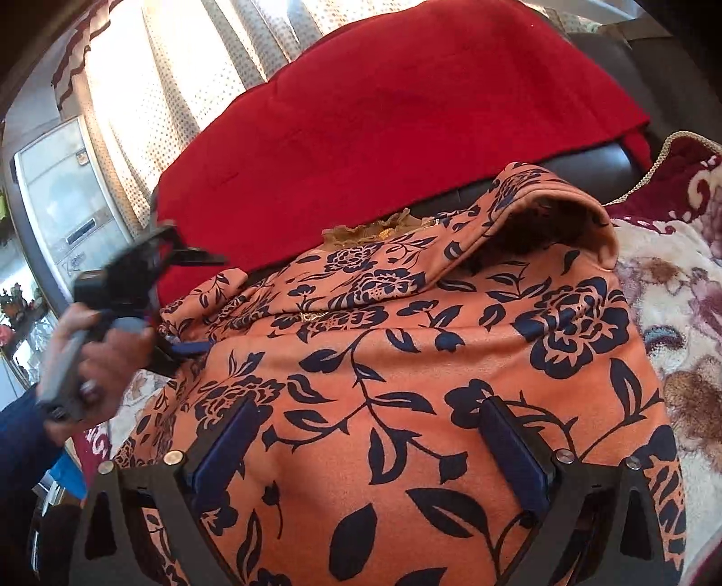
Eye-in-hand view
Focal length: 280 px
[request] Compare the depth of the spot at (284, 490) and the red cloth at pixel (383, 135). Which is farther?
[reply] The red cloth at pixel (383, 135).
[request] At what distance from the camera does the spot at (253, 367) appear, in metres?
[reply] ~0.188 metres.
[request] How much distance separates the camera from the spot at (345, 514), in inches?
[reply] ~3.6 inches.
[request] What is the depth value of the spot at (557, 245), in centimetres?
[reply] ~17.7 centimetres.
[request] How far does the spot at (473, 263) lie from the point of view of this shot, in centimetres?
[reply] ~21.4 centimetres.
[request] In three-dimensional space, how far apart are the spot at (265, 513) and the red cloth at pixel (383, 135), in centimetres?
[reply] ~50.4 centimetres.
